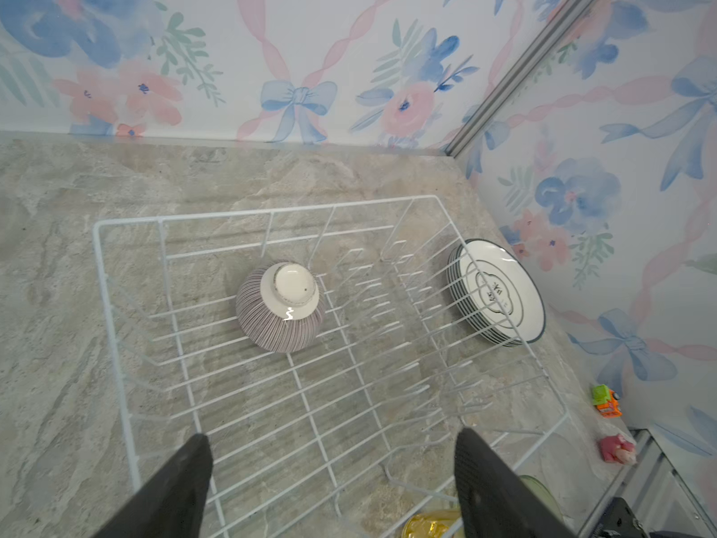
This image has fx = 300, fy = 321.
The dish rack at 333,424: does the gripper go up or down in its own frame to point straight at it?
down
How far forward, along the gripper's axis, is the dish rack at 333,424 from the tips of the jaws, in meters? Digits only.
0.192
